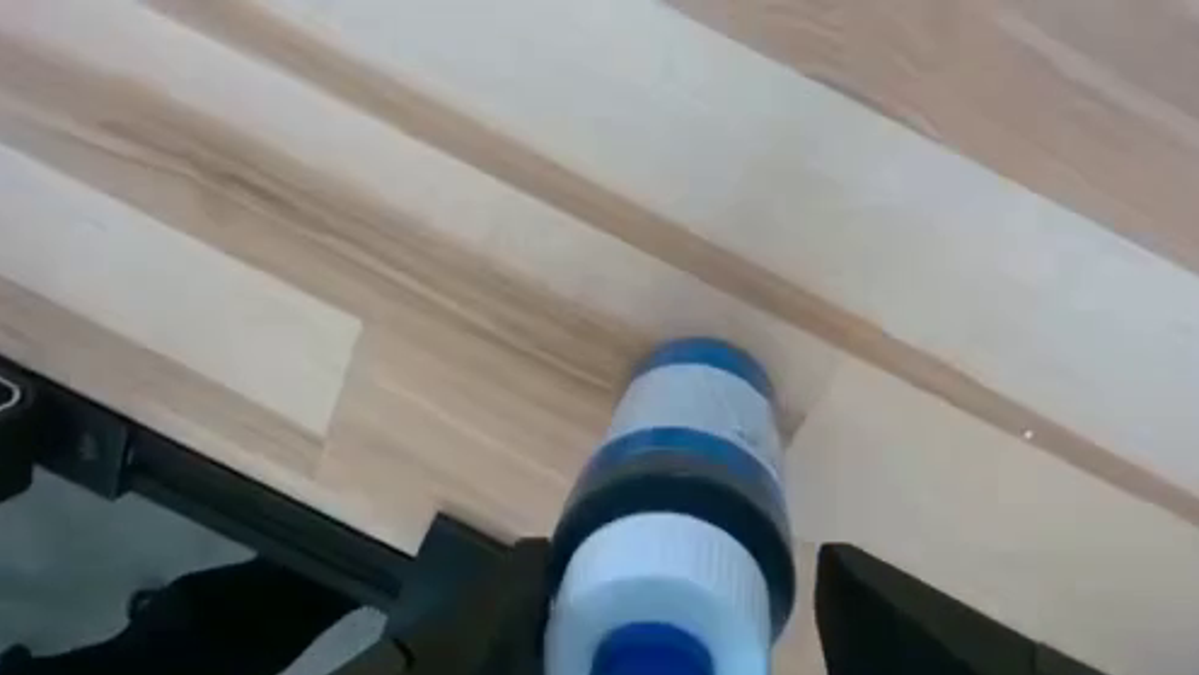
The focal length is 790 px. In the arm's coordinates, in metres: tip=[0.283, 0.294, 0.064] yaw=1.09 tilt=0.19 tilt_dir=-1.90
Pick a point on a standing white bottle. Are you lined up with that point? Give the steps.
Standing white bottle: pixel (673, 569)
Spot straight below the gripper: (688, 573)
Offset right in the picture ≈ -0.001 m
Offset up in the picture ≈ 0.008 m
Picture right, in the arm's axes = (cos(yaw), sin(yaw)) = (cos(1.09), sin(1.09)) = (0.462, 0.887)
Picture up, in the arm's axes = (-sin(yaw), cos(yaw)) = (-0.887, 0.462)
Move = offset right * picture right + offset up * picture up = -0.001 * (0.462, 0.887) + 0.008 * (-0.887, 0.462) = (-0.008, 0.003) m
Target = tip + move = (0.283, 0.294) + (-0.008, 0.003) = (0.275, 0.297) m
Distance to move = sqrt((-0.008)^2 + 0.003^2) = 0.009 m
Lined up (within 0.02 m)? 0.009 < 0.02, so yes
